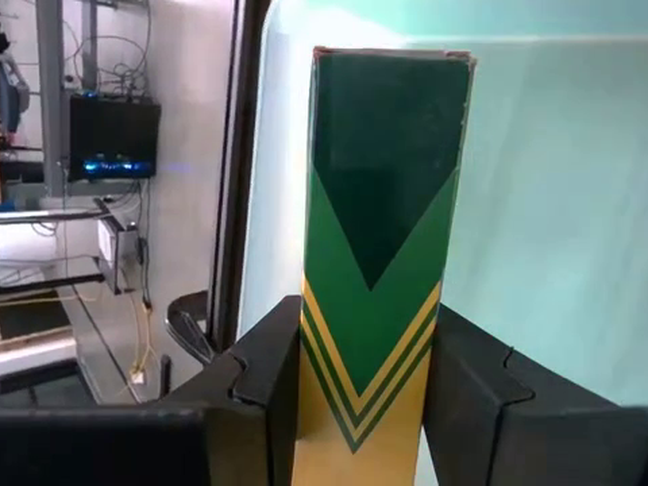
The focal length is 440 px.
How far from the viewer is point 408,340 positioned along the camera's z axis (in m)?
0.08

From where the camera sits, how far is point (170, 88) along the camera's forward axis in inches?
89.11

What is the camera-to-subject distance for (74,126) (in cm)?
224.6

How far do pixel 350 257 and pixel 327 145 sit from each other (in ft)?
0.07

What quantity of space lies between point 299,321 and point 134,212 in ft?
10.03

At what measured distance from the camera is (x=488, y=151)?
188 mm

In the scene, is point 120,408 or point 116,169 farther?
point 116,169

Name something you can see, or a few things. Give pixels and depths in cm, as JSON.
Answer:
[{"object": "crayon box", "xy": [380, 257], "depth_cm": 7.9}]

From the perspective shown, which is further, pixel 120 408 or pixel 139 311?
pixel 139 311

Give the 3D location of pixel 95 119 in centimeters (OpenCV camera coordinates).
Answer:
(-121.8, -65.7, 228.0)

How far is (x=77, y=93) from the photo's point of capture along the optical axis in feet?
7.41

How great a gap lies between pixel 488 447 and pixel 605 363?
0.413 ft

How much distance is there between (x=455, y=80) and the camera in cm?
7.2

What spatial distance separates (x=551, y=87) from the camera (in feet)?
0.55

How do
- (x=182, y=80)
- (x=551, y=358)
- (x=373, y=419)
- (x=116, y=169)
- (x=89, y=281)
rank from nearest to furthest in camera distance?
1. (x=373, y=419)
2. (x=551, y=358)
3. (x=182, y=80)
4. (x=116, y=169)
5. (x=89, y=281)

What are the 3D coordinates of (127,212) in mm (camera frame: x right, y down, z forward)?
(-1345, -207, 2944)

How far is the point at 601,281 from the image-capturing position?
15.9 centimetres

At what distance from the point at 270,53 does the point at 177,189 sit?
7.103 feet
